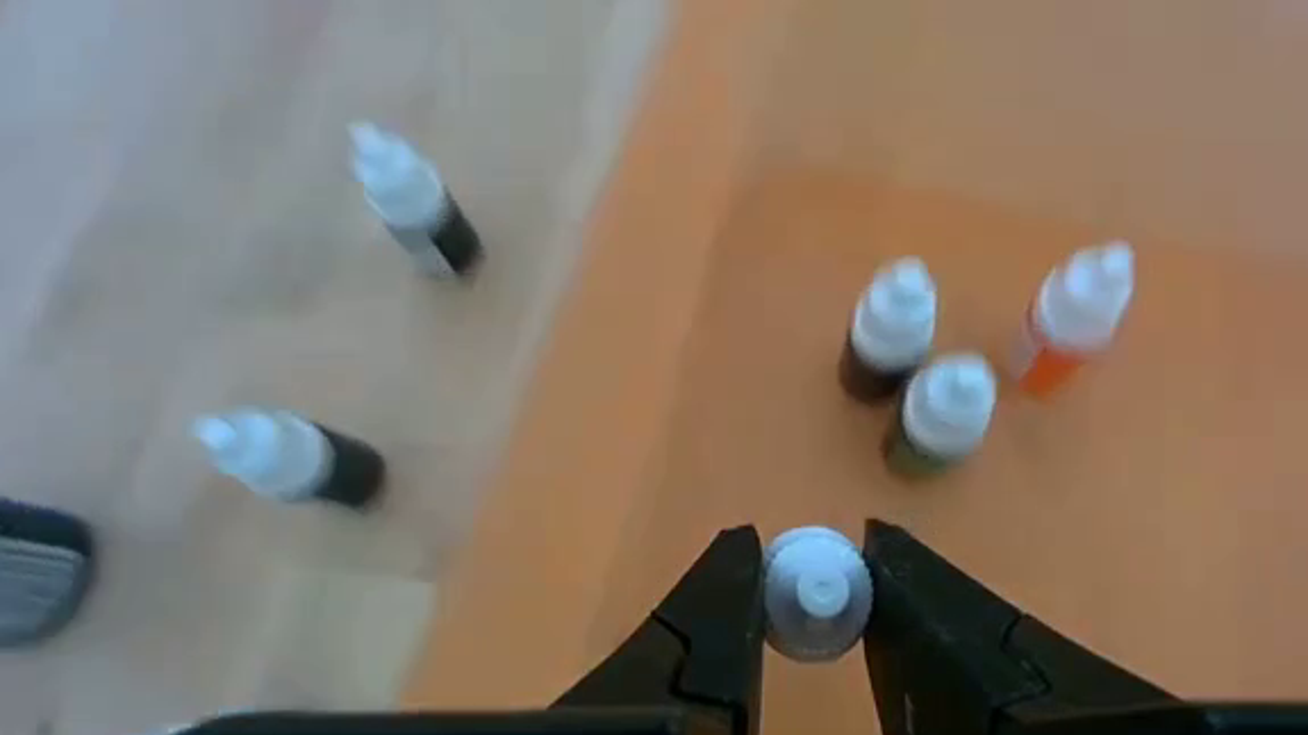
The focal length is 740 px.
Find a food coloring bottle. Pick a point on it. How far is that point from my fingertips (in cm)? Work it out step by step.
Where the fingertips would meet: pixel (802, 546), depth ≈ 11.0 cm
Food coloring bottle: pixel (813, 590), depth ≈ 8.9 cm
Ahead = object depth - fingertip depth = 8.9 - 11.0 = -2.1 cm
Right of the fingertips ≈ -0.1 cm
Down from the fingertips ≈ 0.2 cm
Straight-line distance = sqrt(ahead^2 + right^2 + down^2) = sqrt((-2.1)^2 + (-0.1)^2 + 0.2^2) = 2.1 cm
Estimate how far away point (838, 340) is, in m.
0.198
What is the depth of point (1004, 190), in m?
0.211
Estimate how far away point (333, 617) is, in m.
0.179
